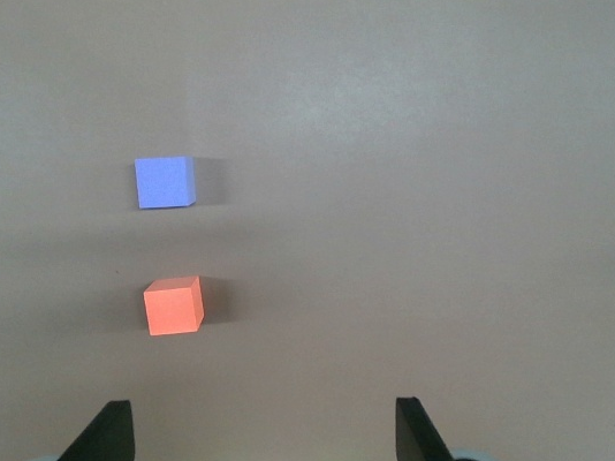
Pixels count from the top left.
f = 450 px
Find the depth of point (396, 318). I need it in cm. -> 66.1 cm.
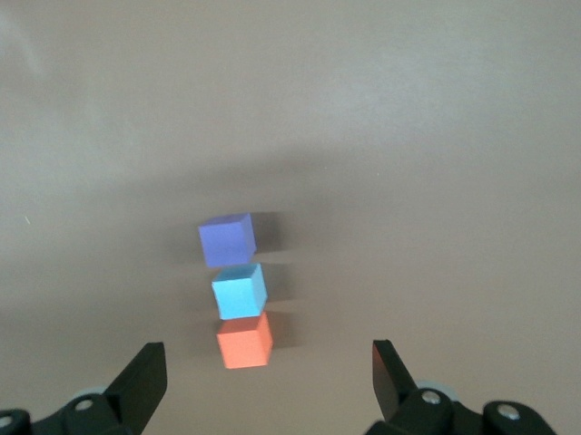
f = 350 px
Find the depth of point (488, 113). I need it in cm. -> 47.0 cm.
